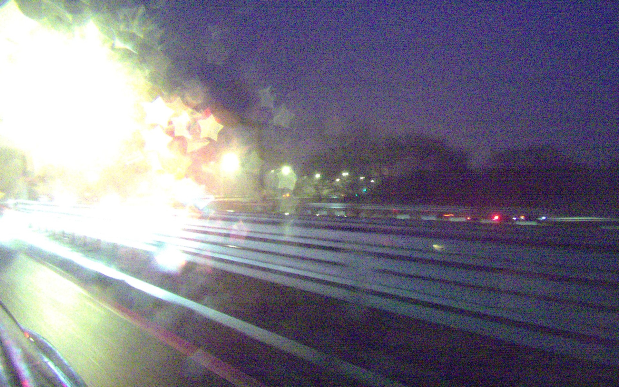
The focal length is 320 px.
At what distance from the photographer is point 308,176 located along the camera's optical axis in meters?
59.5

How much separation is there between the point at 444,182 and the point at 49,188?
27549mm

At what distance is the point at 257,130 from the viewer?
26.1 meters

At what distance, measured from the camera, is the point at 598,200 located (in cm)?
1188

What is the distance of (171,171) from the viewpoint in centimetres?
4036

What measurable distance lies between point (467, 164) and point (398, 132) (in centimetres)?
700

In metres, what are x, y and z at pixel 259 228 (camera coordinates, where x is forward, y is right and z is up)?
(25.66, -3.61, -2.83)

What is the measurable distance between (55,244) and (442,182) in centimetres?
2699

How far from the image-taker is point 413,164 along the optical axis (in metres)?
29.6

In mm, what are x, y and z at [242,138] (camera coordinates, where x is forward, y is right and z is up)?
(23790, -4598, 3855)

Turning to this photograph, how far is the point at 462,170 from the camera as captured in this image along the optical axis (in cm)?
3167

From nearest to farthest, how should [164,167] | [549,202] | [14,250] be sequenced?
[14,250] < [549,202] < [164,167]

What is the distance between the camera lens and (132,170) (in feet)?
261

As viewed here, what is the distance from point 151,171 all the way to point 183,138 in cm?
2301

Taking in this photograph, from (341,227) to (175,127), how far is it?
13.2 meters

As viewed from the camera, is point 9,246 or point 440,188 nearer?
point 9,246

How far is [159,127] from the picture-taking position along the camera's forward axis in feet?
63.3

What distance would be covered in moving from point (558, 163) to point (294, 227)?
52337 millimetres

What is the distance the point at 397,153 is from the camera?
110ft

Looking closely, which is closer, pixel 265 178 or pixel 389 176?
pixel 265 178

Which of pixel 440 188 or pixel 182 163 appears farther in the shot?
pixel 182 163

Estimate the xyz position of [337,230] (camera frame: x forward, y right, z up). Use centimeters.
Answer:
(1194, 121, -136)

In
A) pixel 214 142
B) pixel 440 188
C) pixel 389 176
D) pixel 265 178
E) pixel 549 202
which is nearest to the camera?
pixel 549 202
